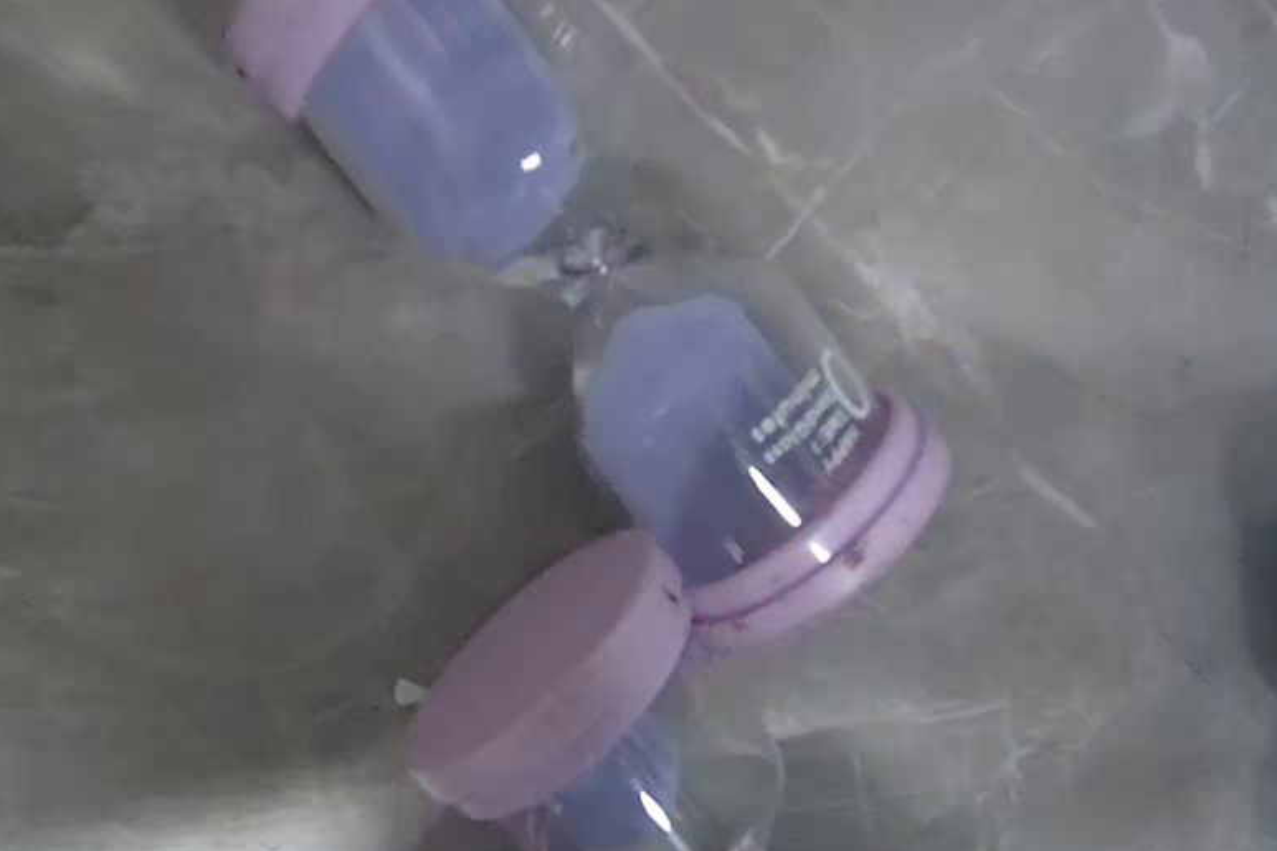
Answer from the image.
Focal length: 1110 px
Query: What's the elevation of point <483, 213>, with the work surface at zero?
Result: about 0.7 in
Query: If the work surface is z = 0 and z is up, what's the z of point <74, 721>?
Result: about 0.0 in
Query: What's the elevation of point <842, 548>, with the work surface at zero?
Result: about 1.7 in
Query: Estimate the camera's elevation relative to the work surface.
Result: about 6.5 in
